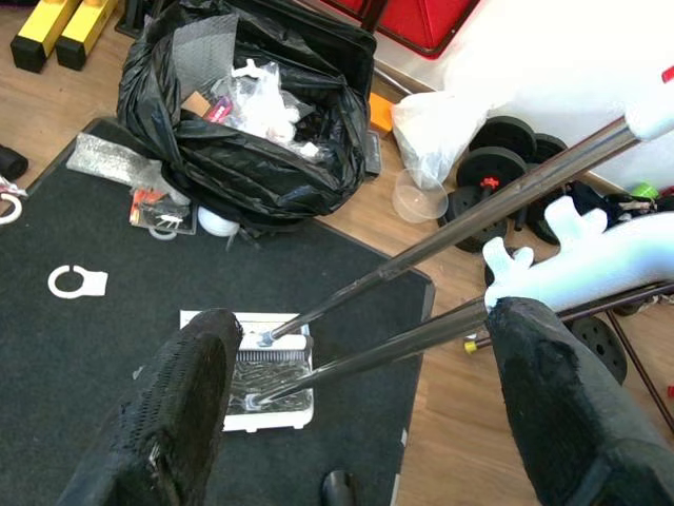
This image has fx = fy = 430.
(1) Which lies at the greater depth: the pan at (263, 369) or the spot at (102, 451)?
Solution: The pan at (263, 369)
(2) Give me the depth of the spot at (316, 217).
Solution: Roughly 107.5 centimetres
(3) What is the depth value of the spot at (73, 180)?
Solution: Roughly 87.7 centimetres
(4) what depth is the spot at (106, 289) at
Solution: Roughly 81.0 centimetres
